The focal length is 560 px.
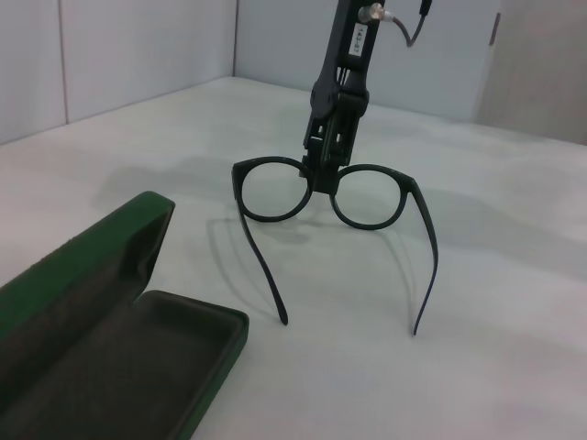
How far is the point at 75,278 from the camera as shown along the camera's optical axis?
222 mm

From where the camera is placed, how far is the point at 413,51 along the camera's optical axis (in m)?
0.823

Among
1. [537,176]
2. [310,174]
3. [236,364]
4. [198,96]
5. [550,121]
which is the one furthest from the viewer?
[550,121]

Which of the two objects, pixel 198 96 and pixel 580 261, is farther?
pixel 198 96

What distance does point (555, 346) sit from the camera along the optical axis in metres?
0.344

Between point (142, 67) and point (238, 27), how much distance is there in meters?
0.260

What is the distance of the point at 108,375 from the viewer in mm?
266

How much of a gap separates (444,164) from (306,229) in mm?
262

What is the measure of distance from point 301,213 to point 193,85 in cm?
42.9

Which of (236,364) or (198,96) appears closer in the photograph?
(236,364)

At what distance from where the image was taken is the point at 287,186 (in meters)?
0.531

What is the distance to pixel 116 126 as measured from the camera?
62.4 centimetres

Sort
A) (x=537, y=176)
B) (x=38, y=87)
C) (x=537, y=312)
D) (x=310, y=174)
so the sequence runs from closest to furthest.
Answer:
(x=537, y=312) → (x=310, y=174) → (x=38, y=87) → (x=537, y=176)

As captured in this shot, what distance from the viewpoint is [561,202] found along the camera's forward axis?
1.882ft

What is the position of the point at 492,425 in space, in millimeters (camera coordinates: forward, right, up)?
(278, 101, -100)

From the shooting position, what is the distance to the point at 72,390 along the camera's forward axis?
0.832 feet

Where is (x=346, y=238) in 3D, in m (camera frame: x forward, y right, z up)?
(0.445, 0.047, -0.013)

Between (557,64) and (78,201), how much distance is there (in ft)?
2.656

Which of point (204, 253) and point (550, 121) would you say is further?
point (550, 121)

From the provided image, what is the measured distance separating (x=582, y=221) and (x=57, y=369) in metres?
0.478

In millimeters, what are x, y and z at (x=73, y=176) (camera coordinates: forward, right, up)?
(490, -186, 40)

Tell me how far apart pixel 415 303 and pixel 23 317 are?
0.249 meters

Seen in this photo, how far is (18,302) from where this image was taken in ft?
0.652
